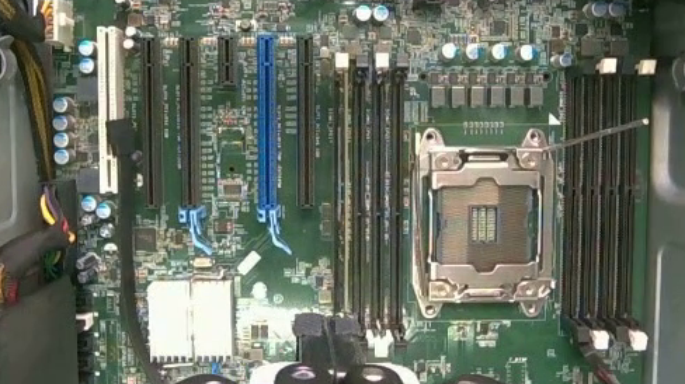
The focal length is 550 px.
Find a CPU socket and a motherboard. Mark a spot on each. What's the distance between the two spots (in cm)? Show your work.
CPU socket: at (480, 201), depth ≈ 29.8 cm
Motherboard: at (350, 121), depth ≈ 29.7 cm
Offset across the image ≈ 8.3 cm
Depth offset = 29.8 - 29.7 = 0.1 cm
Straight-line distance = √(offset across the image² + depth offset²) = √(8.3² + 0.1²) = 8.3 cm
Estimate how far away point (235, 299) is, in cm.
30.3
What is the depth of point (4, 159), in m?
0.265
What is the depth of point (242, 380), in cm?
30.3
